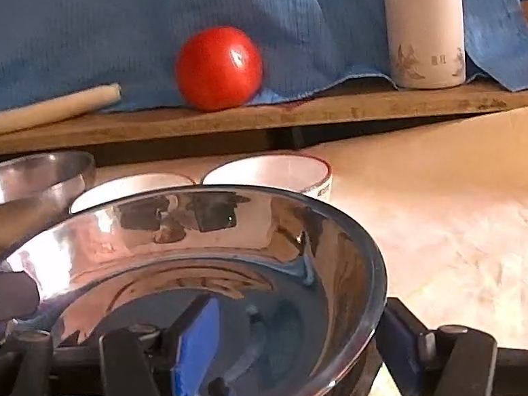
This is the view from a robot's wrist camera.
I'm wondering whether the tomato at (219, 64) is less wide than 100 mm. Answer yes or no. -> yes
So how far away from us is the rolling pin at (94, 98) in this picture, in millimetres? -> It's about 439 mm away.
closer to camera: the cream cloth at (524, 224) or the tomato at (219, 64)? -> The cream cloth is closer to the camera.
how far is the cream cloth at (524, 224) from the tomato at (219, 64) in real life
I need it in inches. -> That's roughly 9.9 in.
